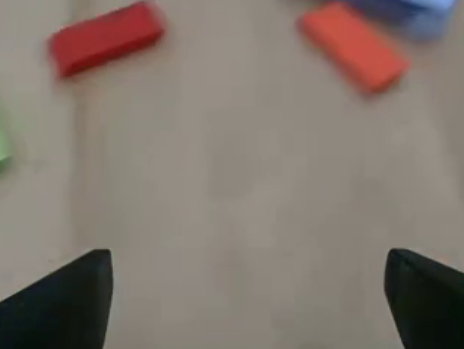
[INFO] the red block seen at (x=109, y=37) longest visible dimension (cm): 4.9
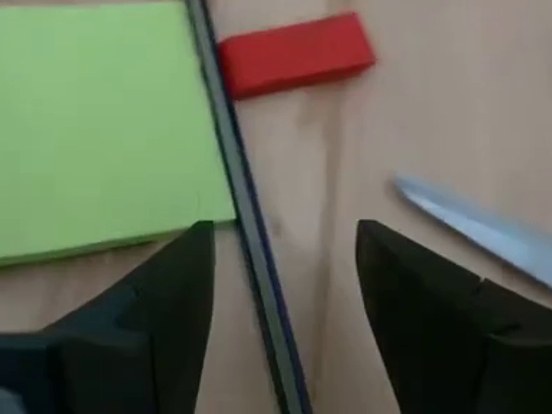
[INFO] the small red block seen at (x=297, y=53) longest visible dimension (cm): 4.7
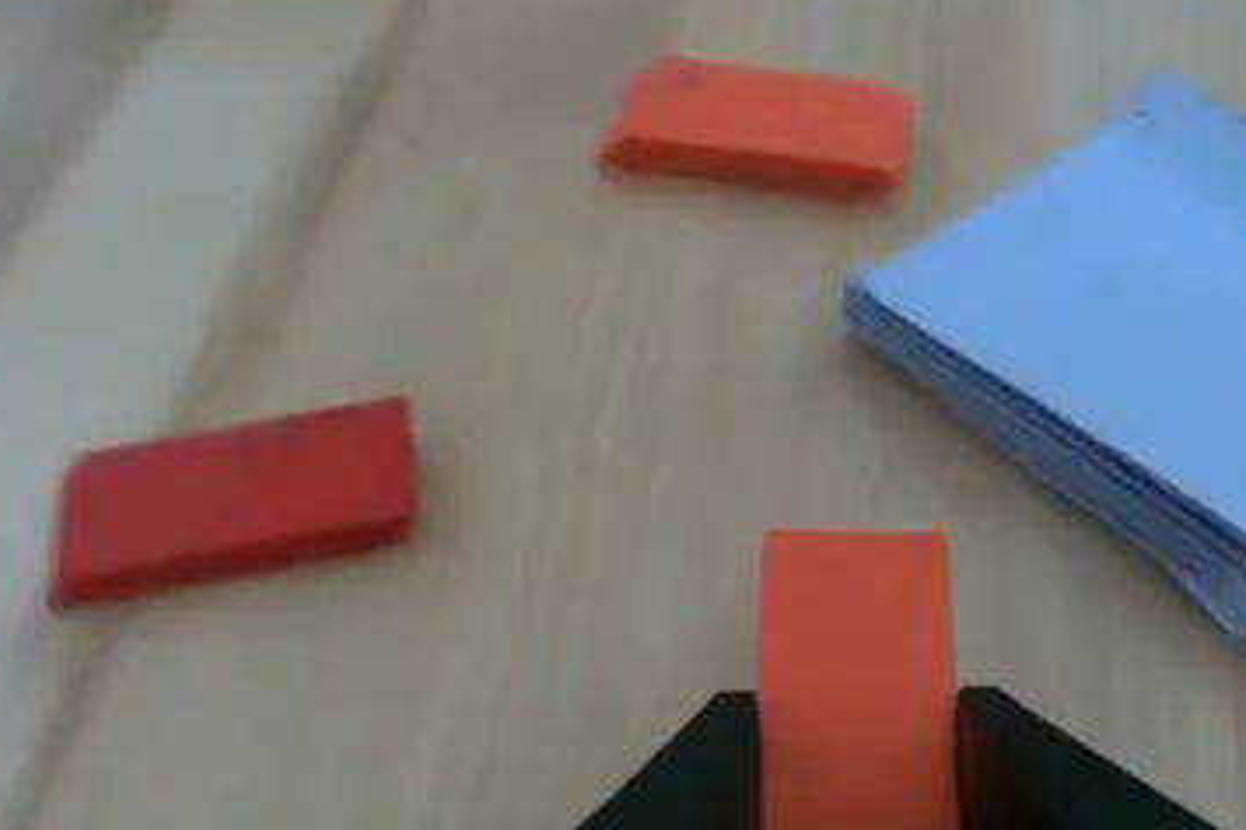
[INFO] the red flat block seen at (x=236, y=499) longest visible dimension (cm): 4.7
